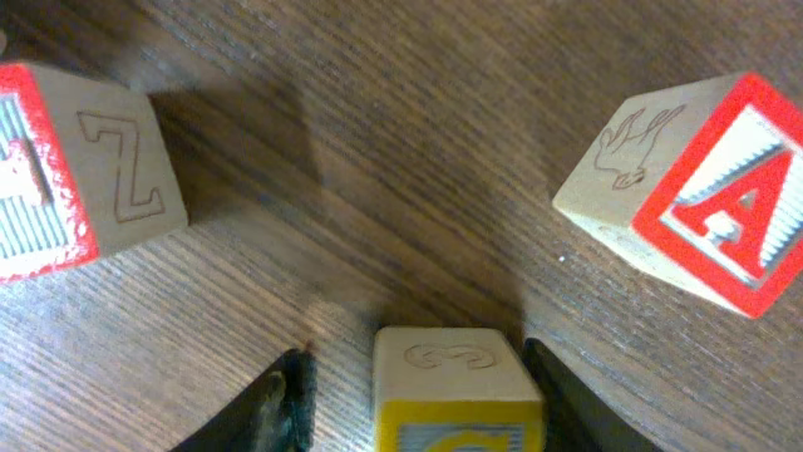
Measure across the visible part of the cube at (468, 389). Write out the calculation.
Real size ~ 2.9 cm
Endpoints: (374, 389), (537, 389)
Apparent size = 537 - 374 = 163 px
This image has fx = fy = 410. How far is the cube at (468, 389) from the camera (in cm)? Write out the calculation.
Distance from the camera = focal length * real size / apparent size = 410 * 2.9 / 163 = 7.3 cm
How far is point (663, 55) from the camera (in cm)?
9.1
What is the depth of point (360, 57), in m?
0.088
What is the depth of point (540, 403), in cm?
7.0
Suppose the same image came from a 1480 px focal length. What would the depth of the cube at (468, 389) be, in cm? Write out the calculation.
Distance from the camera = focal length * real size / apparent size = 1480 * 2.9 / 163 = 26.3 cm
